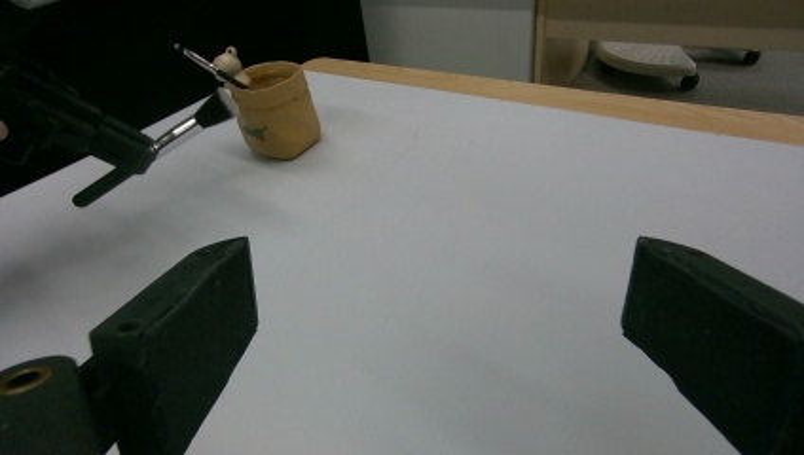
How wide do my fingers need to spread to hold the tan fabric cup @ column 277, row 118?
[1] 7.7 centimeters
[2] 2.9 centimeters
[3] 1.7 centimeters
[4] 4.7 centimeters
1
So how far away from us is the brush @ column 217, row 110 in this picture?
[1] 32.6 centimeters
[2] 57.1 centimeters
1
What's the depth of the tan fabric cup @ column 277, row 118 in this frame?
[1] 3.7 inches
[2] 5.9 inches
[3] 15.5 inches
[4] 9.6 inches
3
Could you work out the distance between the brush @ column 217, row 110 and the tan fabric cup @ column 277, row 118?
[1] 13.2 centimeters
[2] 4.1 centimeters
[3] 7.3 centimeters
3
